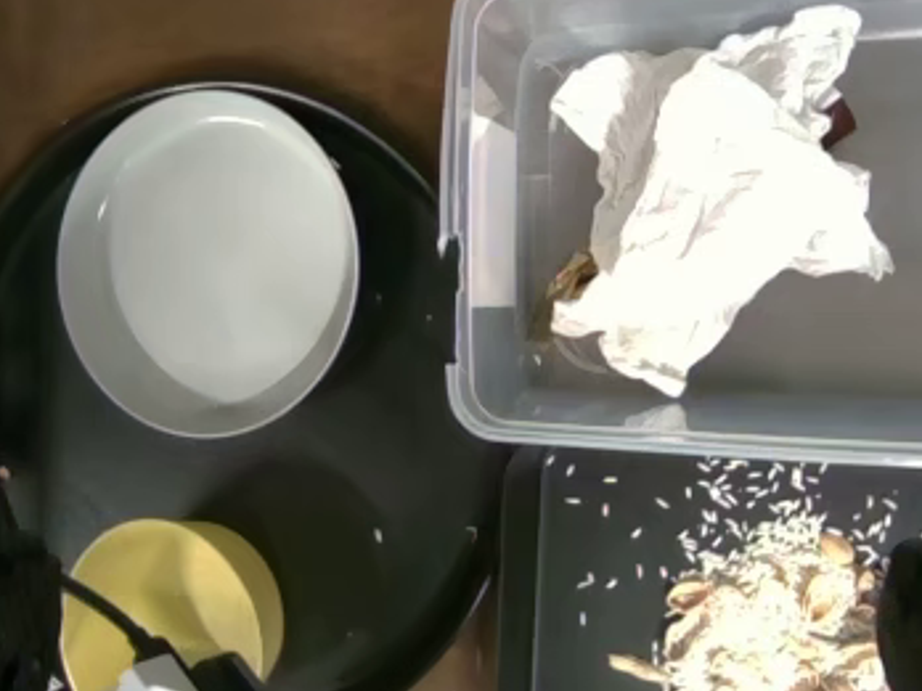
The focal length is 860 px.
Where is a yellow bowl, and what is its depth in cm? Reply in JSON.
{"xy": [181, 573], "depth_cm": 47.3}
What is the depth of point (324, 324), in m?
0.461
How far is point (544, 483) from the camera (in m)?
0.426
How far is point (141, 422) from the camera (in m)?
0.494
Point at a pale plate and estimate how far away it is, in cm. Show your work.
Position in the image: (210, 252)
Opposite edges: (206, 91), (206, 435)
Size in the image = 435 − 91 = 344 px
Actual size ≈ 18.8 cm
Distance from the camera = focal length × actual size / size in the image = 860 × 18.8 / 344 = 47.0 cm
